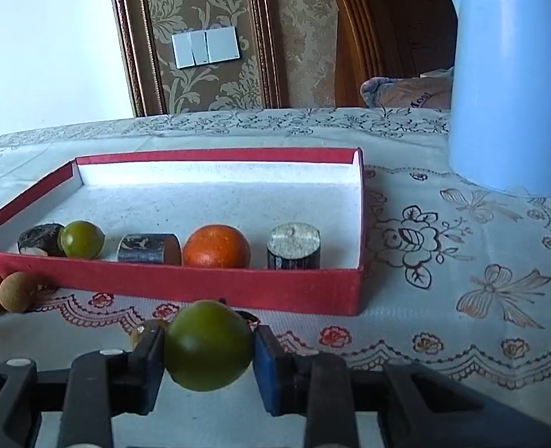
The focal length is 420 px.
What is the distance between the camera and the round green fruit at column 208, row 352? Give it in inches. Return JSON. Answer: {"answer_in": 4.9}
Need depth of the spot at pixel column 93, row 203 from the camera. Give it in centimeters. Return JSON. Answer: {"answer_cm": 41.0}
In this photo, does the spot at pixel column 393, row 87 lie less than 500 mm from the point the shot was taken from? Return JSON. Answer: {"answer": false}
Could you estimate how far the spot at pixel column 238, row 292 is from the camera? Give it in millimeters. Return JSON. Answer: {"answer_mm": 246}
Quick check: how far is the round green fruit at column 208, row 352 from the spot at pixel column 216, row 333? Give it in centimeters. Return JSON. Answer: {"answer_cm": 0.7}
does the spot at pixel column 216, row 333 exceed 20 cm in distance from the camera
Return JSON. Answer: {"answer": false}
